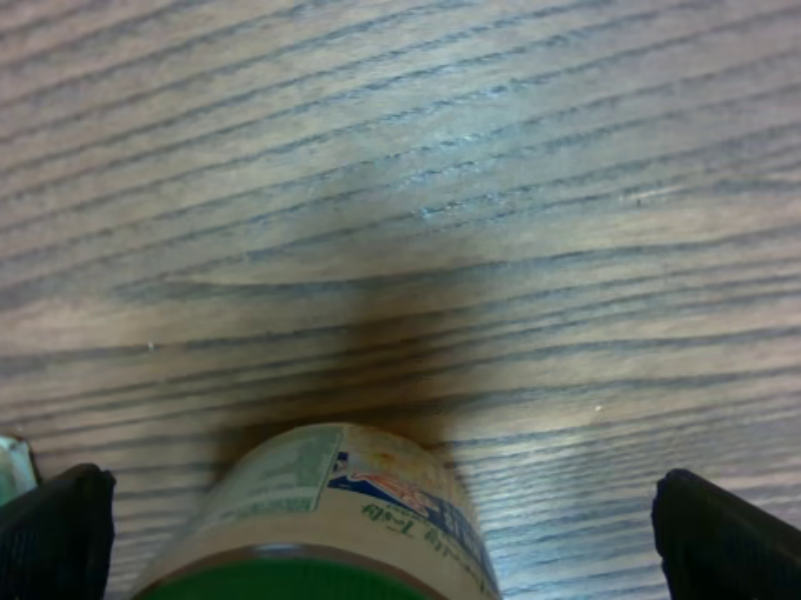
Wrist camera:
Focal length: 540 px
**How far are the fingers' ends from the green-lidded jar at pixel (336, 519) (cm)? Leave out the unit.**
1.6

